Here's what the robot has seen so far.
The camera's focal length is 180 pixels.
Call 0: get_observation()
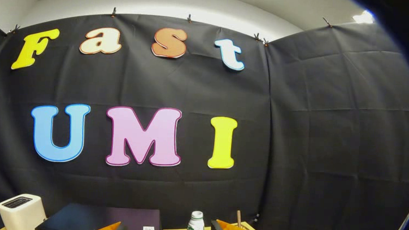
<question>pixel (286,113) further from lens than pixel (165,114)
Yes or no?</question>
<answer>Yes.</answer>
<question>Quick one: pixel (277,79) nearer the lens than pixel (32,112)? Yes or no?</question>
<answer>No.</answer>
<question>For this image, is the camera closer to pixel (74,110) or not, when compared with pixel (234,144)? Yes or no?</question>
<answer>Yes.</answer>
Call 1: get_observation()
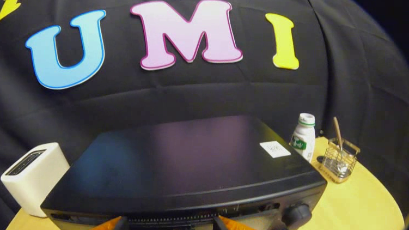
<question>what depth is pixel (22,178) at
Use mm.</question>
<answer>~206 millimetres.</answer>
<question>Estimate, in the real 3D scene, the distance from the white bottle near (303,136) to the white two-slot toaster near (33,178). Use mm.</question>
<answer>~629 millimetres.</answer>
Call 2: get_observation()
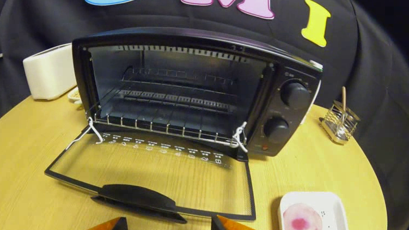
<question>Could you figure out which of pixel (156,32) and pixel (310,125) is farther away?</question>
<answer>Pixel (310,125).</answer>
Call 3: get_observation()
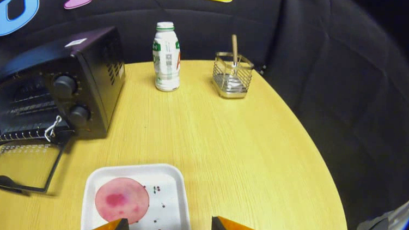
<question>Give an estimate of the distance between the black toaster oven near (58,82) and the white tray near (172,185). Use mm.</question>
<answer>~242 millimetres.</answer>
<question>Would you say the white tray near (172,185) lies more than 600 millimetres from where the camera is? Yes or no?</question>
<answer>No.</answer>
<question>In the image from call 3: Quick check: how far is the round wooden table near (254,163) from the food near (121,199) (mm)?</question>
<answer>~224 millimetres.</answer>
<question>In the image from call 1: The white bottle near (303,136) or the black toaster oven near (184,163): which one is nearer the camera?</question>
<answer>The black toaster oven.</answer>
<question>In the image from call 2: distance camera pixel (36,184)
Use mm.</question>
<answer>~161 millimetres.</answer>
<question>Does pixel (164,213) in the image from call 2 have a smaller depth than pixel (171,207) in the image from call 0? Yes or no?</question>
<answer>Yes.</answer>
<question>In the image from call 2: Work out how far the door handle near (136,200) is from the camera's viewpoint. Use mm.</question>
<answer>~148 millimetres.</answer>
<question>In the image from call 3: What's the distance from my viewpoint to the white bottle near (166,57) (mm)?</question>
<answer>~387 millimetres.</answer>
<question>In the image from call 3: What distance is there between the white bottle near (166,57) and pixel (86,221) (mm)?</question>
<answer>~395 millimetres.</answer>
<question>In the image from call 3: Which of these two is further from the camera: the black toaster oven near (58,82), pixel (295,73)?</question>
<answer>Pixel (295,73).</answer>
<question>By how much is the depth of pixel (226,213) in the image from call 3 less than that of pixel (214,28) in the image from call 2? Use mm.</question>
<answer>409 millimetres.</answer>
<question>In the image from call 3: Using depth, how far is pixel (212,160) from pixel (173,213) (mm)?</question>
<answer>~118 millimetres.</answer>
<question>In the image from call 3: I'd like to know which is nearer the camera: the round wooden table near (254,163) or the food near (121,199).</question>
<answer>The food.</answer>
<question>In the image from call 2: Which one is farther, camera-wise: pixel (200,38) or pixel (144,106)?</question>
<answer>Pixel (144,106).</answer>
